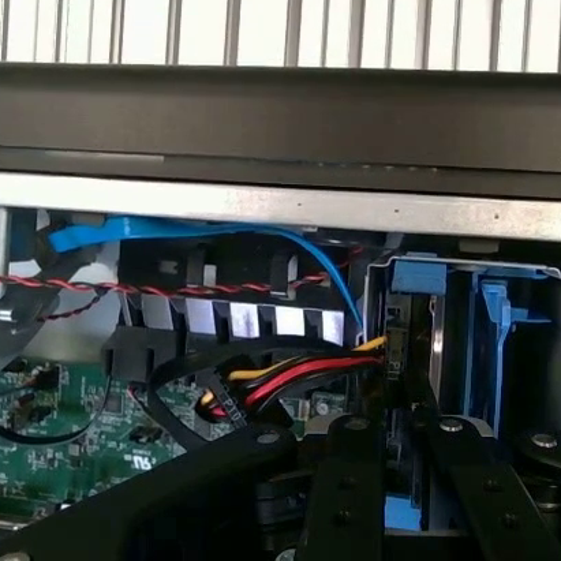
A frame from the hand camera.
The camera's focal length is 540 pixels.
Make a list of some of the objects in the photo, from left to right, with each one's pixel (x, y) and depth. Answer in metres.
- blue drive bracket: [410, 275]; 0.166 m
- blue drive bracket: [504, 317]; 0.174 m

